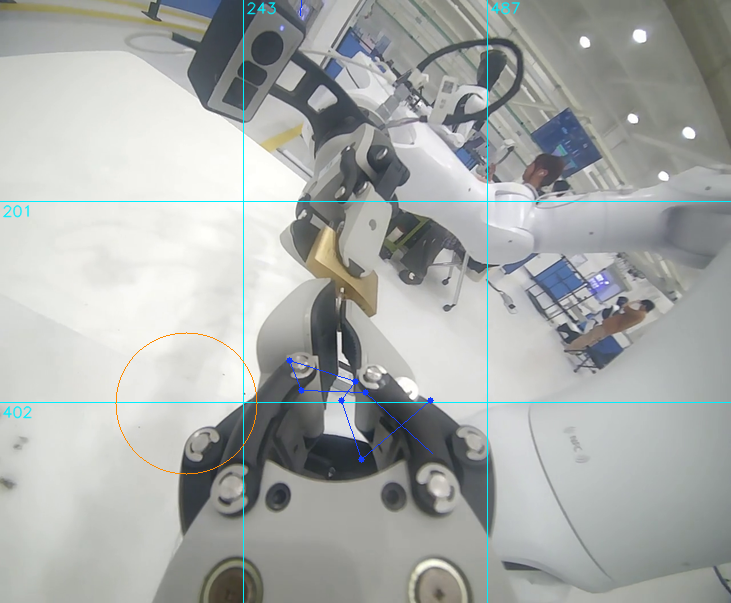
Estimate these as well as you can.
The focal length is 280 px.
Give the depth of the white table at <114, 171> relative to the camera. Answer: 32.4 cm.
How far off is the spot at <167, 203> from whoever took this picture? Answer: 35.1 cm.
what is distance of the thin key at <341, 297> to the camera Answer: 13.7 cm.
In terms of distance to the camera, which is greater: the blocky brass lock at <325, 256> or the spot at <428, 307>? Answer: The spot at <428, 307>.
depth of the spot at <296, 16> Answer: 13.2 cm.
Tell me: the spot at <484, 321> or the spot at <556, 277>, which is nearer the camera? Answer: The spot at <484, 321>.
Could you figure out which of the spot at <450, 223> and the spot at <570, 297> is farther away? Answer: The spot at <570, 297>.
